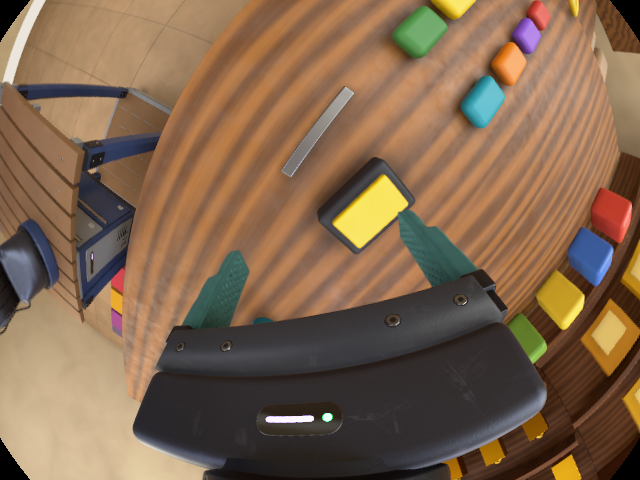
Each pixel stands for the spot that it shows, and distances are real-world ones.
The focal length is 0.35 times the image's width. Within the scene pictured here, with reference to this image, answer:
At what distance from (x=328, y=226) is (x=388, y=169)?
118mm

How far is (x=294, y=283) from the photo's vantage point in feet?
1.383

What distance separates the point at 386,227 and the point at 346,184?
3.47 inches

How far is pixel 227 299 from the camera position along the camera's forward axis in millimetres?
120

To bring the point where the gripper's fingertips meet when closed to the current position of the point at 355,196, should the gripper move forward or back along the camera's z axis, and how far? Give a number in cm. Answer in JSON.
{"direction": "forward", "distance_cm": 15.4}

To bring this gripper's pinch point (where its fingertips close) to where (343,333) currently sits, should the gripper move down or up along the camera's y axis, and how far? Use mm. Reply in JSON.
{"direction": "down", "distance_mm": 23}

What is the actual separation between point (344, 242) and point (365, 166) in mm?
117

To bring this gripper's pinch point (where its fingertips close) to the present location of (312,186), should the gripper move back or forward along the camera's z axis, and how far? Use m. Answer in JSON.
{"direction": "forward", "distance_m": 0.189}

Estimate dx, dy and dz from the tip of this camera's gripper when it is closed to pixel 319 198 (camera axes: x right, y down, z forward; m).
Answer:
(0.000, -0.067, 0.198)

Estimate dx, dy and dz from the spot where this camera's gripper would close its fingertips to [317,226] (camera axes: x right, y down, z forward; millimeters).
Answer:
(-3, -25, 220)

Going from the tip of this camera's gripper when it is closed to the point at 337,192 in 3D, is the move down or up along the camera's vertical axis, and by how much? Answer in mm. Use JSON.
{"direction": "up", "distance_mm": 73}

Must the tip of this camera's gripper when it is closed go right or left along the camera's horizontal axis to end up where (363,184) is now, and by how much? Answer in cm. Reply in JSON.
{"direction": "right", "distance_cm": 6.0}

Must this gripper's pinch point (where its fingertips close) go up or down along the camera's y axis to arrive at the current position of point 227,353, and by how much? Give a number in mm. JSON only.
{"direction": "down", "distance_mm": 32}

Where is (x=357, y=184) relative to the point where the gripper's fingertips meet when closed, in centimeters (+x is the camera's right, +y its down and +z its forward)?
(5.2, -7.8, 14.8)

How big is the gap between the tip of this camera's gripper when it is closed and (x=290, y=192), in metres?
0.210

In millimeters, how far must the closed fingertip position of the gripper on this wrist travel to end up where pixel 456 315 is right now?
110

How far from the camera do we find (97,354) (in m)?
1.419

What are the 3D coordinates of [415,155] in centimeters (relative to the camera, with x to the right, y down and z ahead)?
(15.4, -13.7, 32.7)

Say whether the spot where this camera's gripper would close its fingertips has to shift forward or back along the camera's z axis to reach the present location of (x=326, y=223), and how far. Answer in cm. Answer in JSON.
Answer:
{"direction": "forward", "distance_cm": 17.0}

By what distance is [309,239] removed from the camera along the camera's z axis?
382 millimetres
